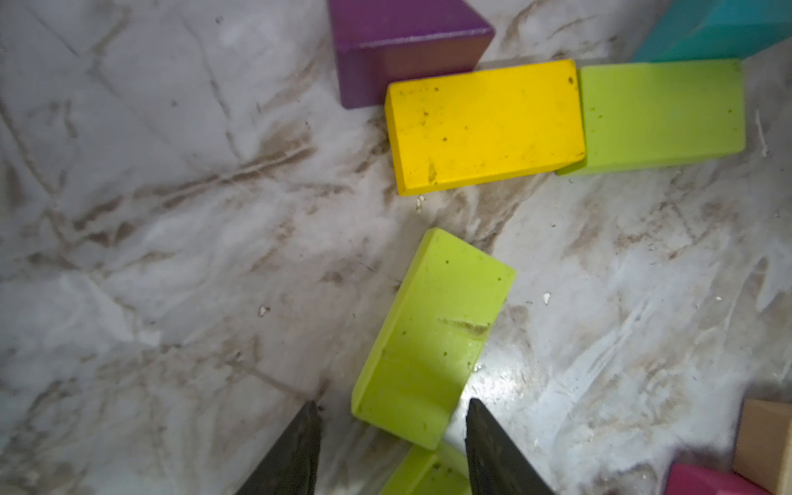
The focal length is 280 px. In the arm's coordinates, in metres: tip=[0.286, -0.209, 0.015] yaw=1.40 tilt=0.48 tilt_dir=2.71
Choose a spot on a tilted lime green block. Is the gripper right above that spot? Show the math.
Tilted lime green block: pixel (432, 338)
Going straight down, the gripper lands at: (392, 414)
Offset right in the picture ≈ 0.011 m
Offset up in the picture ≈ 0.026 m
Picture right, in the arm's axes = (cos(yaw), sin(yaw)) = (cos(1.40), sin(1.40)) = (0.170, 0.985)
Picture up, in the arm's axes = (-sin(yaw), cos(yaw)) = (-0.985, 0.170)
Move = offset right * picture right + offset up * picture up = 0.011 * (0.170, 0.985) + 0.026 * (-0.985, 0.170) = (-0.024, 0.015) m
Goal = tip + move = (0.286, -0.209) + (-0.024, 0.015) = (0.262, -0.194) m
Length of the move = sqrt((-0.024)^2 + 0.015^2) = 0.028 m
Lined up (within 0.02 m)? 0.028 >= 0.02, so no
